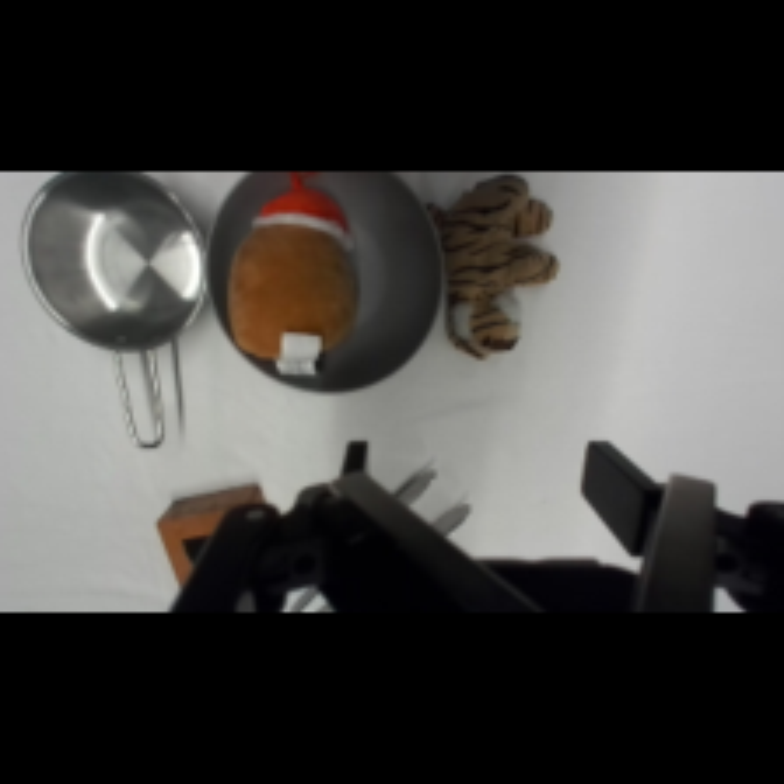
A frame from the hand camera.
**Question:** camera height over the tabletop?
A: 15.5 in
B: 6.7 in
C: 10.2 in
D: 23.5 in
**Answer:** A

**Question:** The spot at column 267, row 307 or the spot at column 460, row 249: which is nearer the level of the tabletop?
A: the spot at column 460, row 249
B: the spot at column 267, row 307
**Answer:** A

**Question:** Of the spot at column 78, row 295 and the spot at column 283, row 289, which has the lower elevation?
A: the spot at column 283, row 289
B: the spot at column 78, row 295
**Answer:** B

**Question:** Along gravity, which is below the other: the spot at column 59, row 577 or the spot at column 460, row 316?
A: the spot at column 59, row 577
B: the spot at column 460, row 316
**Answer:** A

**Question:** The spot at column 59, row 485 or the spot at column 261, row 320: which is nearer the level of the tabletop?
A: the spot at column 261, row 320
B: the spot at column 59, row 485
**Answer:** B

